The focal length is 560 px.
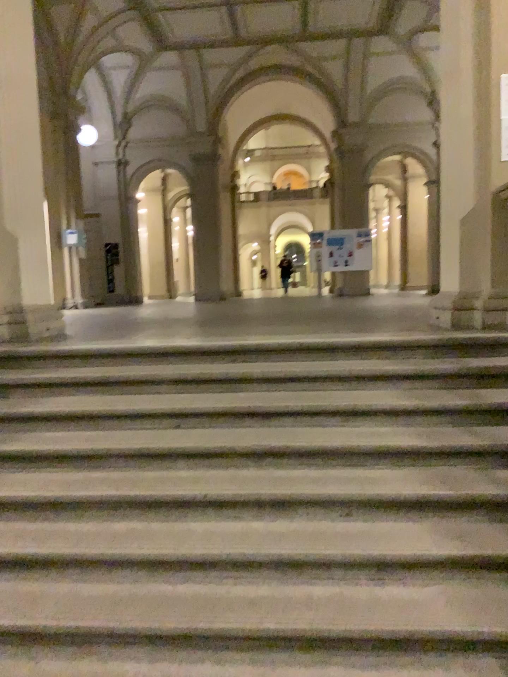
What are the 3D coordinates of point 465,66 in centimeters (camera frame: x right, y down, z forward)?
(159, -198, 420)

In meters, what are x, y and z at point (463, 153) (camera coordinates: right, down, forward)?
(1.60, -1.35, 4.27)

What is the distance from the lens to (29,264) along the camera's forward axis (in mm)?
4777

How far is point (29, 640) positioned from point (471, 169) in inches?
161

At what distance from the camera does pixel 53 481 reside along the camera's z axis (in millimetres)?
2830

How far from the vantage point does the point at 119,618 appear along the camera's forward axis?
2250 mm

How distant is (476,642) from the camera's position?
215cm

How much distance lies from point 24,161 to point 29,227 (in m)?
0.55

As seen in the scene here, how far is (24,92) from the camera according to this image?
473 centimetres

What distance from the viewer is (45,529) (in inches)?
99.7

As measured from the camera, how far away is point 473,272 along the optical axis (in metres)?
4.32

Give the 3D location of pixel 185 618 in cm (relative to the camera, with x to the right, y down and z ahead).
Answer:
(-27, 114, 223)

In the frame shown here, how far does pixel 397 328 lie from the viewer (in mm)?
4051

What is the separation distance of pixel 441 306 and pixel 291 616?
280cm

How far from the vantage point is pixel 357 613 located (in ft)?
7.08
